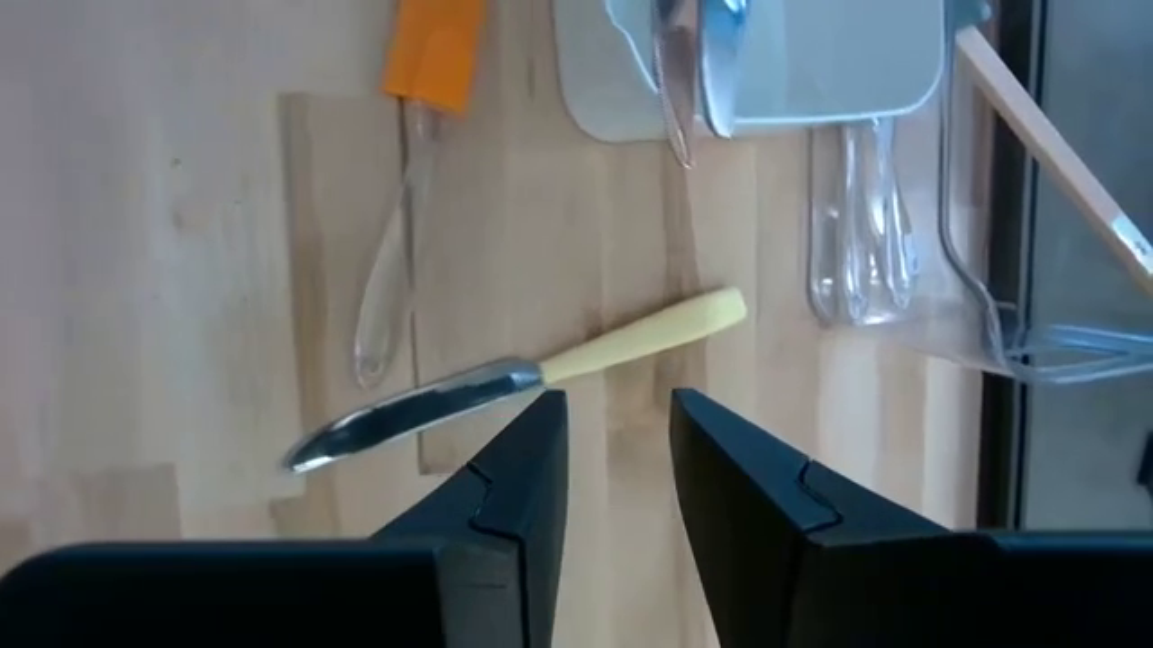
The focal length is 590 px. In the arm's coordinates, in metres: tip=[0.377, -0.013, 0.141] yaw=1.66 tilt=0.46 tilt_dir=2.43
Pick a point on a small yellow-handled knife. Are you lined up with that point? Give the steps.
Small yellow-handled knife: at (523, 382)
Spot straight below the gripper: (481, 347)
Gap right in the picture ≈ 0.018 m
Gap up in the picture ≈ -0.016 m
Picture right, in the arm's axes = (cos(yaw), sin(yaw)) = (cos(1.66), sin(1.66)) = (-0.089, 0.996)
Picture up, in the arm's axes = (-sin(yaw), cos(yaw)) = (-0.996, -0.089)
Move = gap right × picture right + gap up × picture up = 0.018 × (-0.089, 0.996) + (-0.016) × (-0.996, -0.089) = (0.014, 0.019) m
Goal = tip + move = (0.377, -0.013) + (0.014, 0.019) = (0.391, 0.006) m
Distance to move = √(0.014² + 0.019²) = 0.024 m
Lined up (within 0.02 m)? 0.024 ≥ 0.02, so no
